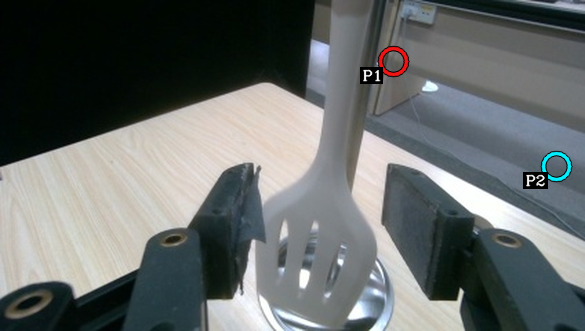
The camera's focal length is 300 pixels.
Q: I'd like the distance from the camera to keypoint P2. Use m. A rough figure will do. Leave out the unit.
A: 1.66
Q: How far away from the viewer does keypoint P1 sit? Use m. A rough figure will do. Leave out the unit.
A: 1.76
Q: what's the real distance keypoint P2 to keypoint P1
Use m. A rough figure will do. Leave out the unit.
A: 1.08
